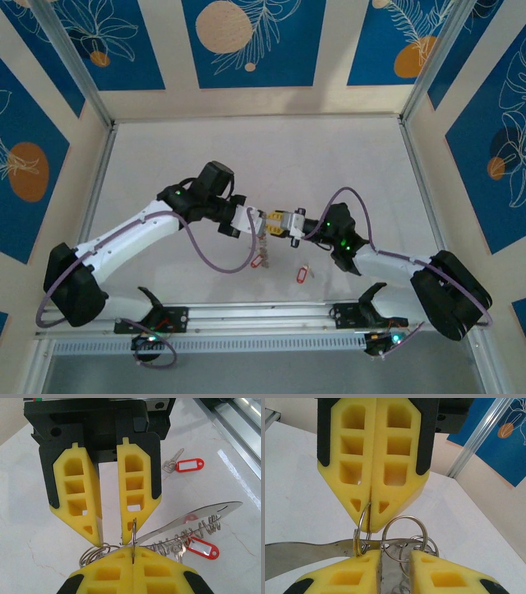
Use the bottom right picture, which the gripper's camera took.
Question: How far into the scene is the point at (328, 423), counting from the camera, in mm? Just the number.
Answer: 79

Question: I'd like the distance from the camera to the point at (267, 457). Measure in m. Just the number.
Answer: 0.390

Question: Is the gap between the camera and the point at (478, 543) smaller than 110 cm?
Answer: Yes.

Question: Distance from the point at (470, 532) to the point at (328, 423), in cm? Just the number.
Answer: 51.8

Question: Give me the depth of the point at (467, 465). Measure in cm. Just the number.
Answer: 83.4

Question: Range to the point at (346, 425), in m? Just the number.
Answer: 0.083

